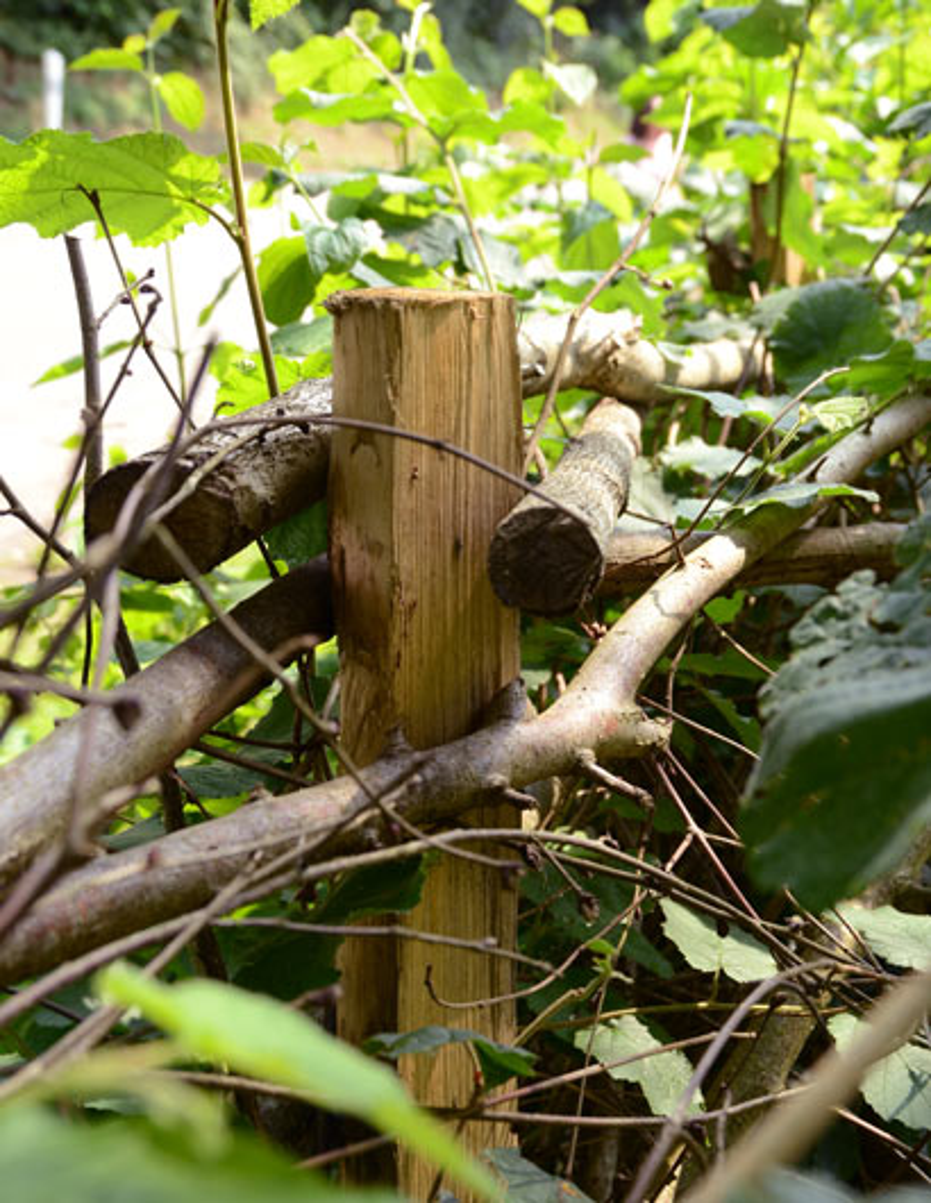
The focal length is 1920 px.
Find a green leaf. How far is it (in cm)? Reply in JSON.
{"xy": [443, 1036], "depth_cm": 78.5}
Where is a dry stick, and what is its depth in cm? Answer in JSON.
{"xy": [602, 287], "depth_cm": 111.6}
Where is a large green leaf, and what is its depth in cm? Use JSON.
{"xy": [648, 1063], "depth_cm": 95.3}
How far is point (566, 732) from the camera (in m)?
0.866
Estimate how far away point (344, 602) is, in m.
0.900
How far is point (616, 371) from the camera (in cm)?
132.0
